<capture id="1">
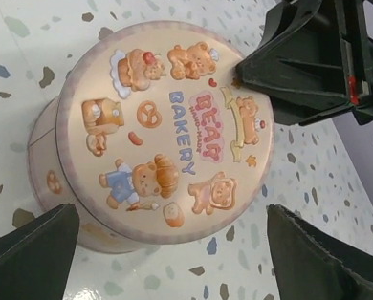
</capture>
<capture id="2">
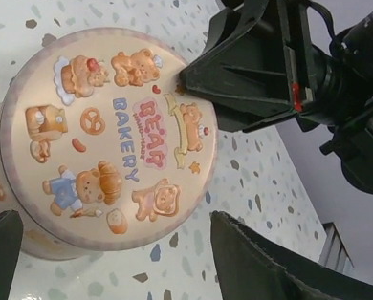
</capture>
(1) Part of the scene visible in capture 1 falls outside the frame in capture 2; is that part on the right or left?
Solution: Left
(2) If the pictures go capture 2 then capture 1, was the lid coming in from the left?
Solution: Yes
